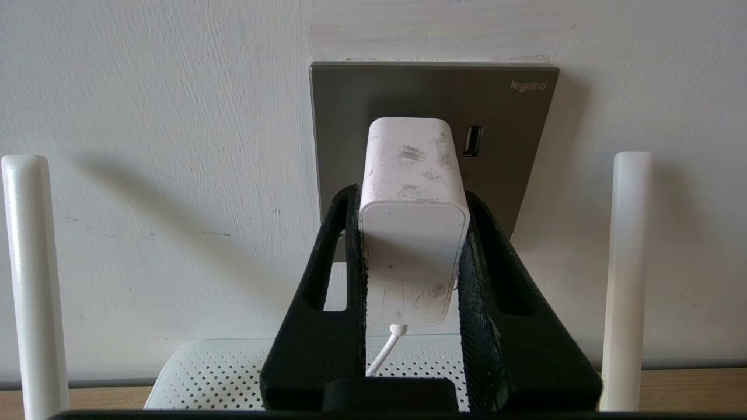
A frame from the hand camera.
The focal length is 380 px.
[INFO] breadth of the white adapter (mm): 29
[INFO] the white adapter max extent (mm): 71
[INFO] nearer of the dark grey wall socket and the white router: dark grey wall socket
